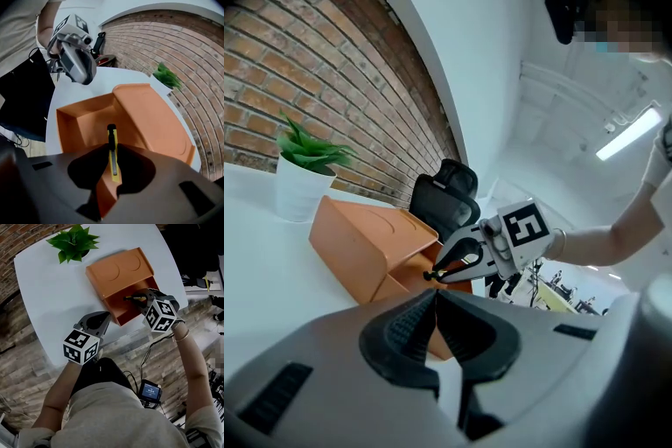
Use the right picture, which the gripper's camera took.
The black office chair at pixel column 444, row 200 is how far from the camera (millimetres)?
727 millimetres
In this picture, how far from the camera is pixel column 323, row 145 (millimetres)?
132 millimetres
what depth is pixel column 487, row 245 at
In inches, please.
8.8 inches
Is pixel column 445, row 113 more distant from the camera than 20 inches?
Yep
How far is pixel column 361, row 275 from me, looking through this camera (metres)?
0.129 metres
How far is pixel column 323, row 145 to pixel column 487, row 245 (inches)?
12.2 inches
